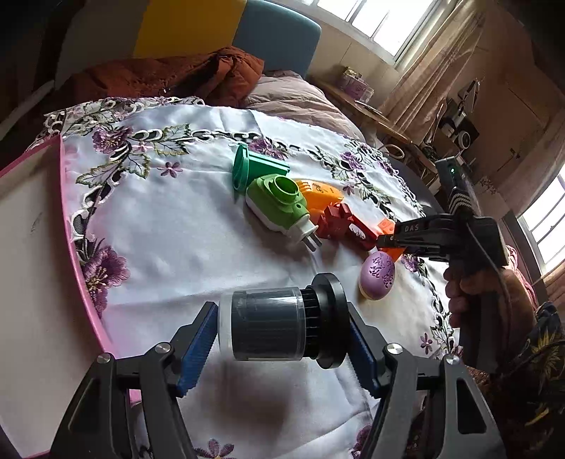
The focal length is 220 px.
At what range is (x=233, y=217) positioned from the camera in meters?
0.207

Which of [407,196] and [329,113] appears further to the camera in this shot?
[329,113]

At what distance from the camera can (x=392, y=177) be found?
478mm

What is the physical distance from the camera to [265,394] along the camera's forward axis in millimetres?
127

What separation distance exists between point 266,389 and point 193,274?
103 millimetres

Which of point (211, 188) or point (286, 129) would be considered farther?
point (286, 129)

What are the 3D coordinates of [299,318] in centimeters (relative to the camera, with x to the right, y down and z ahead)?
(1.1, 3.4, 9.9)

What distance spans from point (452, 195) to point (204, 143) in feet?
0.979

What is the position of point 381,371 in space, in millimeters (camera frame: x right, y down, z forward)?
(37, 44, 61)

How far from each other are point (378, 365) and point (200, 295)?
0.423 ft

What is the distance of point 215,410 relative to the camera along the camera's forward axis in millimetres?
108

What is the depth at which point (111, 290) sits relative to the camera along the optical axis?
0.397 ft

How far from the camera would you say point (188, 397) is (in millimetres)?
107

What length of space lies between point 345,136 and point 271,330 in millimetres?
556

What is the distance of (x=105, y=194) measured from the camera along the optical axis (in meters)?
0.159

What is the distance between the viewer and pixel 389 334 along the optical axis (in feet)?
0.659
